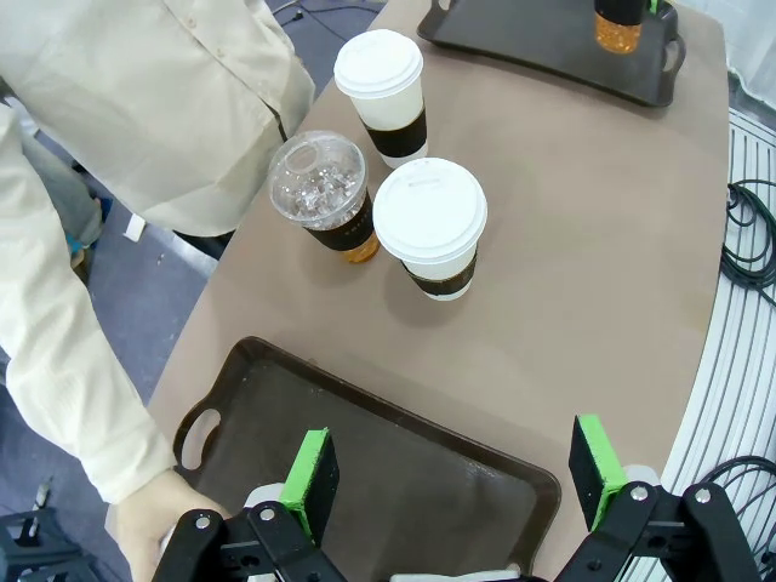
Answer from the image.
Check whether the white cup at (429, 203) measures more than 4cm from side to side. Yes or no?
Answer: yes
